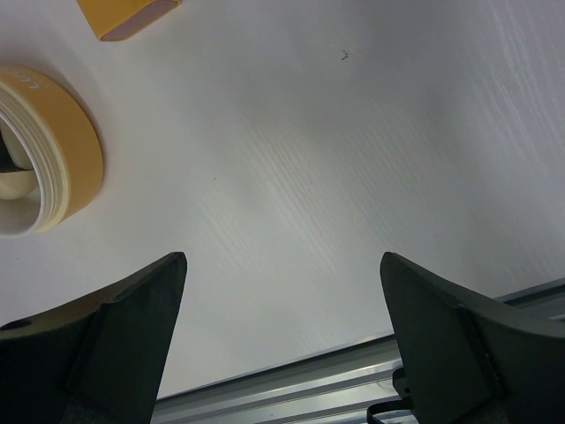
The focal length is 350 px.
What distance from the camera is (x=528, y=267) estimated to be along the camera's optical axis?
217mm

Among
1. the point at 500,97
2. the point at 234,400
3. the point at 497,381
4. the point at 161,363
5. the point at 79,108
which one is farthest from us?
the point at 234,400

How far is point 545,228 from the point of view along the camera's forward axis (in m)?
0.204

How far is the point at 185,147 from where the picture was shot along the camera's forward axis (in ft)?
0.791

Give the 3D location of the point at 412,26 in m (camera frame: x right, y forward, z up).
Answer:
(0.065, 0.177, 0.098)

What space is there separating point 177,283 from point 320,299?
15.4cm

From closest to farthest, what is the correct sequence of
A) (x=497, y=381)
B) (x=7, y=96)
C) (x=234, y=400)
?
(x=497, y=381) < (x=7, y=96) < (x=234, y=400)

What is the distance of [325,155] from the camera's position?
21.8cm

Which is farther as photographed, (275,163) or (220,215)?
(220,215)

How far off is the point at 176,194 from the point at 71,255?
14.3 centimetres

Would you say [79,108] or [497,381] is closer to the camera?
[497,381]

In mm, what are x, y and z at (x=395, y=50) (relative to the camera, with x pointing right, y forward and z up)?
(58, 183, 88)

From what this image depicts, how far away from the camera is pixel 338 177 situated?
0.223m

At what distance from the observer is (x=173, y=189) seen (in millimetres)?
259

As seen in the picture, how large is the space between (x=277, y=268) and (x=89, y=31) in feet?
0.676

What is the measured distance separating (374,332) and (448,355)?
0.193 m

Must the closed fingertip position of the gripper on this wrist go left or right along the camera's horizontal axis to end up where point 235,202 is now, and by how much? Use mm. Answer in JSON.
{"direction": "left", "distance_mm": 35}

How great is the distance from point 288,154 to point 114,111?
129 mm

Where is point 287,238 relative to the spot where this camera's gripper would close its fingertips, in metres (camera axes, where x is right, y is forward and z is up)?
(0.003, 0.104, 0.003)

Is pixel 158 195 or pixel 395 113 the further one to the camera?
pixel 158 195

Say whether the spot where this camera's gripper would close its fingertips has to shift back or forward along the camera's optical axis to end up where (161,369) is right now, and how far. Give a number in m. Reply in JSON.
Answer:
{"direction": "back", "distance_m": 0.028}

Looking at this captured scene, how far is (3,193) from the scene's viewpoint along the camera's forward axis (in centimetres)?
24.9

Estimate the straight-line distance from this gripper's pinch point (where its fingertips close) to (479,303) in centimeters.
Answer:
8.0

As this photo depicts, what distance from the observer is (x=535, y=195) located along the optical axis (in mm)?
198

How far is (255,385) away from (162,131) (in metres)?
0.254

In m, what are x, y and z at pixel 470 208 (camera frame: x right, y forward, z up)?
(0.113, 0.210, 0.004)

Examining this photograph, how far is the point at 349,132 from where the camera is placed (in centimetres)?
20.8
